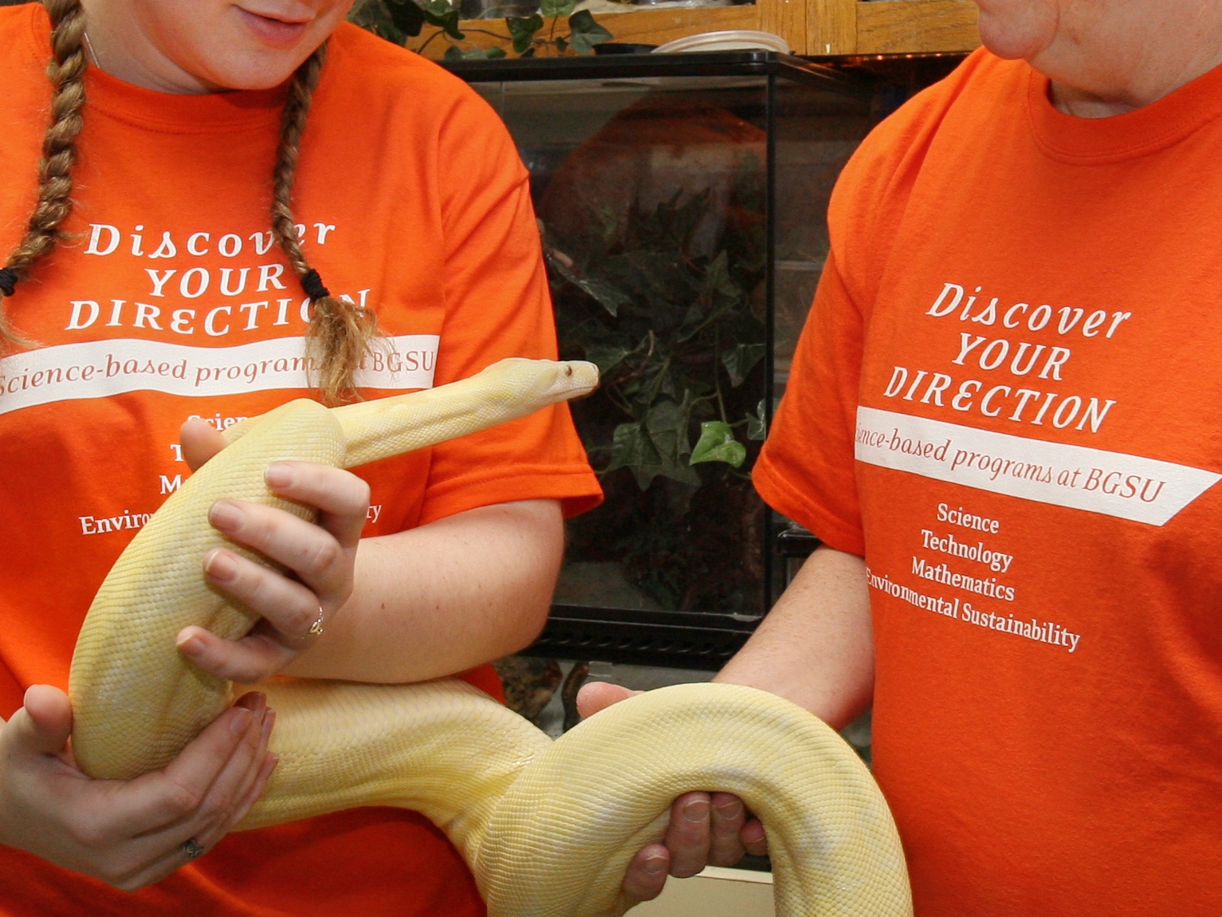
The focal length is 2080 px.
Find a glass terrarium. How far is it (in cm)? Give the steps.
Location: (677, 316)
Edges: (672, 662), (683, 58)
Span in the image = sqrt((683 - 672)^2 + (662 - 58)^2) = 604 px
True span ≈ 45.2 cm
Depth = focal length * true span / span in the image = 2080 * 45.2 / 604 = 155.7 cm
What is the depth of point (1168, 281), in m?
0.903
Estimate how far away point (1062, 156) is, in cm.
96.6
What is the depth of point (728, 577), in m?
1.542
